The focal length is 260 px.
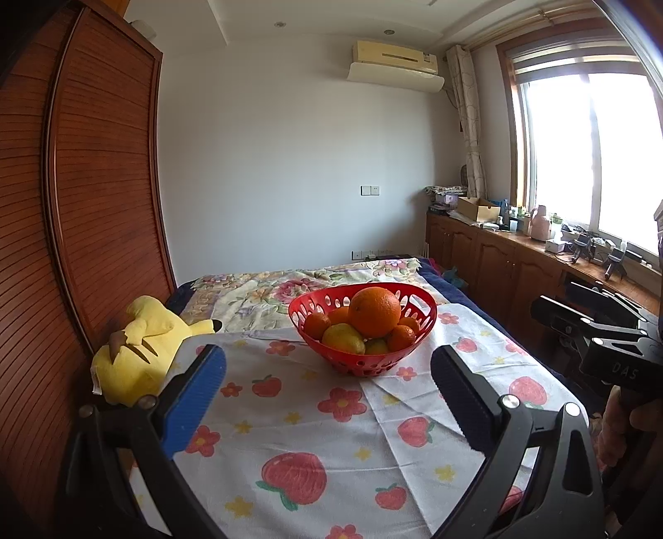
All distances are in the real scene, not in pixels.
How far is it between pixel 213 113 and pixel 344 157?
1.215 metres

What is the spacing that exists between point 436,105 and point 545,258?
1.782 metres

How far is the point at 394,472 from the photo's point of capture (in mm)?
223

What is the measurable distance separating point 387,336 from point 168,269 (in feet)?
4.022

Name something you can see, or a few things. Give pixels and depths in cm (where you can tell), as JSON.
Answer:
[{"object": "red basket", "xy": [427, 317]}, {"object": "yellow-green fruit", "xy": [342, 338], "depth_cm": 35.2}, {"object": "bed", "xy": [257, 290], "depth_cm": 130.9}, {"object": "wooden wardrobe", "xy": [103, 187]}, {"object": "big orange", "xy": [375, 311], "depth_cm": 35.3}, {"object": "yellow plush toy", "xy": [136, 348], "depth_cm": 49.9}]

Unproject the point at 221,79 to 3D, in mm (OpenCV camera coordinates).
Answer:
(-926, -1666, 1549)

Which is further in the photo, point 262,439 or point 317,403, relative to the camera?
point 317,403

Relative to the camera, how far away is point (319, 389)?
0.364 m

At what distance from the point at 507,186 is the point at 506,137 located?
0.409 metres

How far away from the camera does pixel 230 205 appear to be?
1.996 meters

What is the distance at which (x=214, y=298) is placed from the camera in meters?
1.165

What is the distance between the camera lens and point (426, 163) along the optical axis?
2114mm

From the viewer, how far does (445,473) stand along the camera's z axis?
8.19 inches

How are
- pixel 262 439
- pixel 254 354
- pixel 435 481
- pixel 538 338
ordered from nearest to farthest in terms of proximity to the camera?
pixel 435 481 → pixel 262 439 → pixel 254 354 → pixel 538 338

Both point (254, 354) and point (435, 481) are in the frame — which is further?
point (254, 354)

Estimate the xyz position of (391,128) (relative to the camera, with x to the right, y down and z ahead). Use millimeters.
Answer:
(553, -1301, 1953)

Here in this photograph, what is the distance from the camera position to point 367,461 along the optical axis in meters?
0.242

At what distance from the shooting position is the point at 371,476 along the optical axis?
22.1cm
